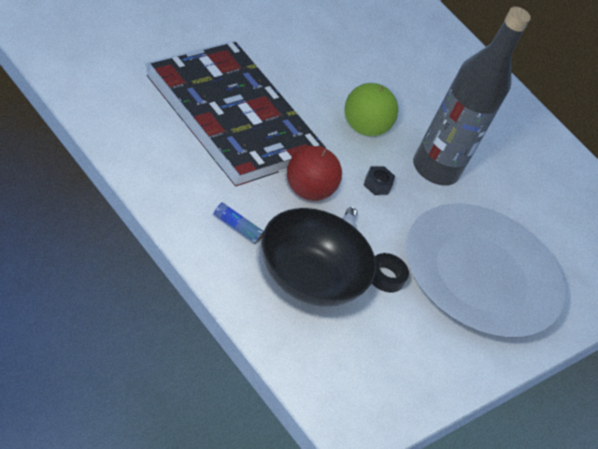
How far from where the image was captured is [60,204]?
3117 millimetres

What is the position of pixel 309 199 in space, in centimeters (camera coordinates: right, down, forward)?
(1.5, -3.4, 198.2)

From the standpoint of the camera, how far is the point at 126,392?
284.2cm

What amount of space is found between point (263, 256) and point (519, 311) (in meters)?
0.382

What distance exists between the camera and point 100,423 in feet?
9.103

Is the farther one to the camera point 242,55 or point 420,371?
point 242,55

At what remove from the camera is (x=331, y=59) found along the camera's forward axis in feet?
7.312

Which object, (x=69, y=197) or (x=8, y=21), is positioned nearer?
(x=8, y=21)

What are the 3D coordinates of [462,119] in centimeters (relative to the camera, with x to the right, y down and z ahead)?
(23.1, -14.8, 202.0)

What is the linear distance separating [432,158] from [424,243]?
0.149 metres

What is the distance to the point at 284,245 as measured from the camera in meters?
1.917

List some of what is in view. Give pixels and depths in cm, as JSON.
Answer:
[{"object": "bowl", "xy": [318, 256], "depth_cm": 193.0}]

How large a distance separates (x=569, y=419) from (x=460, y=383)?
1373mm

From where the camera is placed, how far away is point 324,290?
1.894m

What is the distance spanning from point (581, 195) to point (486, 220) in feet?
0.685

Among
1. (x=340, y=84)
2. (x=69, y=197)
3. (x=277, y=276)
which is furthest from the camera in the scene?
(x=69, y=197)

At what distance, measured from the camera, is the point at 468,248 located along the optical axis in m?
2.034

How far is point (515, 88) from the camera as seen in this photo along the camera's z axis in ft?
7.637
